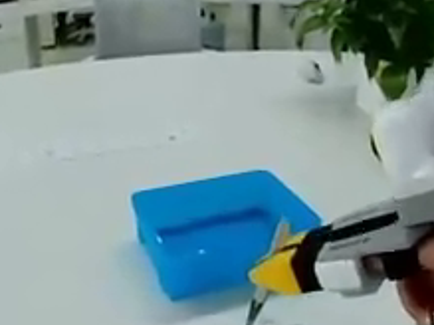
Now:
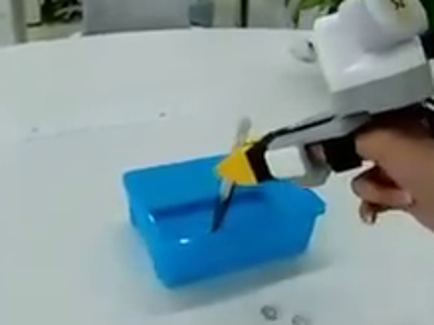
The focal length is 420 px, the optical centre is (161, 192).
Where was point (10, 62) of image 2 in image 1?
[25, 86]
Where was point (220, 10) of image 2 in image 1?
[232, 32]
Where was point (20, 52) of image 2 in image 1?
[35, 76]
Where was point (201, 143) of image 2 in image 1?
[209, 164]
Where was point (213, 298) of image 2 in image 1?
[216, 310]
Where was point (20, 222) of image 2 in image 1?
[36, 240]
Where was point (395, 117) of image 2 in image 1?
moved
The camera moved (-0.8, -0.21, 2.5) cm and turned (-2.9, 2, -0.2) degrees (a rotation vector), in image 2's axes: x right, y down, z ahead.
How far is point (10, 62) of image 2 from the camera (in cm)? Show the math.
Same point in image 1: (25, 86)
Lens distortion: too large to triangulate
Depth ≈ 90.2 cm
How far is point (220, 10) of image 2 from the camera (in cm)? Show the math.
Same point in image 1: (232, 32)
Lens distortion: too large to triangulate
Depth ≈ 330.0 cm
